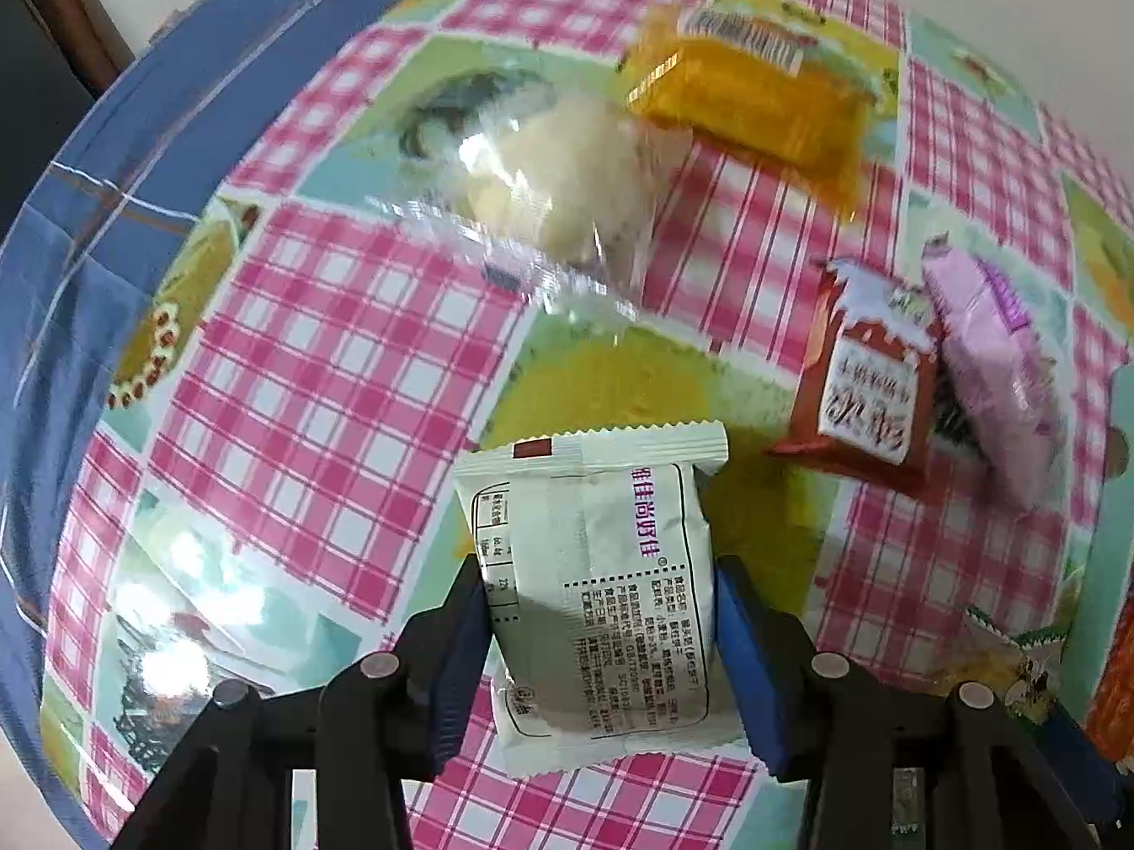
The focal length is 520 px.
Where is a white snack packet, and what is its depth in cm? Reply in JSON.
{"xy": [589, 531], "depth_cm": 10.8}
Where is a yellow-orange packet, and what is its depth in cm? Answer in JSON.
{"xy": [738, 79], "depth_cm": 14.7}
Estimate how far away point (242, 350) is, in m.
0.157
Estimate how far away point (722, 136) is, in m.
0.173
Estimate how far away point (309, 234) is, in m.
0.168
